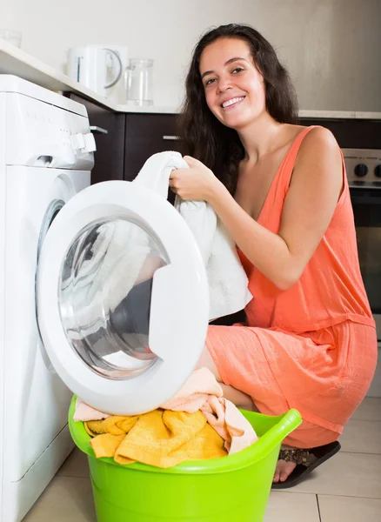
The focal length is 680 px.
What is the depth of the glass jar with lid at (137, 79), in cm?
268.4
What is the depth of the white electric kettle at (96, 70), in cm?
254.5
